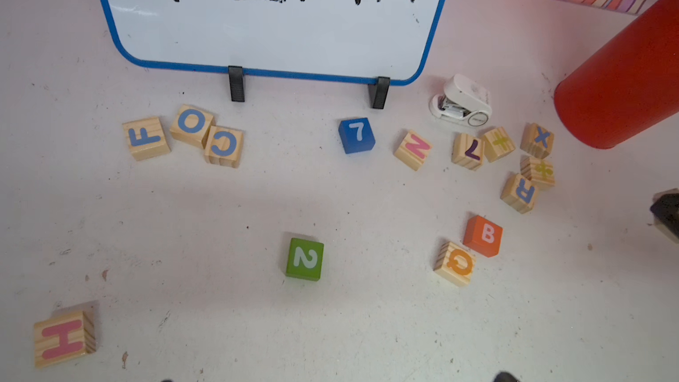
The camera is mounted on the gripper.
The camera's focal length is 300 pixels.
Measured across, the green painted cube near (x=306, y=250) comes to 29 millimeters.
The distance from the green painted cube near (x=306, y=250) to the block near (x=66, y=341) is 181 millimeters.
